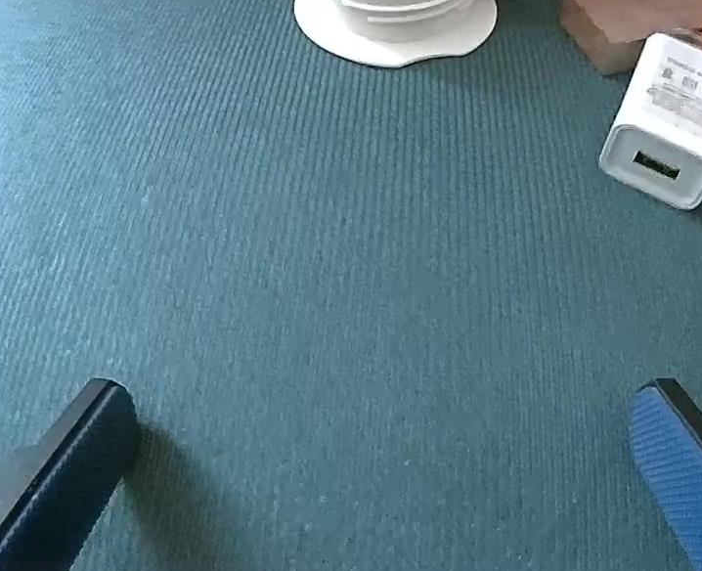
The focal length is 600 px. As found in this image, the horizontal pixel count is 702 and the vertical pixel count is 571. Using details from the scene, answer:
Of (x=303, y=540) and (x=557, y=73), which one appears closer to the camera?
(x=303, y=540)

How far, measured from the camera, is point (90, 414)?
101 millimetres

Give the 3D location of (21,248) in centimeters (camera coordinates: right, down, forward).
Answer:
(-8.7, -0.7, 14.3)

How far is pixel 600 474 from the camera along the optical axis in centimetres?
11.2

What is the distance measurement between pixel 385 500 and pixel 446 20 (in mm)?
138

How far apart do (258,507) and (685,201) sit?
0.411 feet

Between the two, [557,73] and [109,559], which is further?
[557,73]

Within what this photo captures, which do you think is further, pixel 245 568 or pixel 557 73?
pixel 557 73

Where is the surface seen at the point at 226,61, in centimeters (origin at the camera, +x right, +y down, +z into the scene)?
(-4.0, -6.9, 17.6)

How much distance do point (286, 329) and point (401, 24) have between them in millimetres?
101

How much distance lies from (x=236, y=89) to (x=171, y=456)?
106 mm

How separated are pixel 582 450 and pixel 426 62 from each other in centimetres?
12.0

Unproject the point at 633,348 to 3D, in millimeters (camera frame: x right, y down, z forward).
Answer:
(63, 16, 125)

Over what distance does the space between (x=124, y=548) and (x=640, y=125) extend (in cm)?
14.8

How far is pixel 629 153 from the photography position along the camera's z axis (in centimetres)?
13.9

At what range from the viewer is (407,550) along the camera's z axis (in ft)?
0.351

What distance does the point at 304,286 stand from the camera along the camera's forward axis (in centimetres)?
13.5

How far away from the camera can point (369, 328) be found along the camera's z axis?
0.427ft

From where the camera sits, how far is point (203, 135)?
15.9cm

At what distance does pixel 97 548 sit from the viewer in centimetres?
10.8

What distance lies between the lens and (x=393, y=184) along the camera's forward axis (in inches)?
5.86
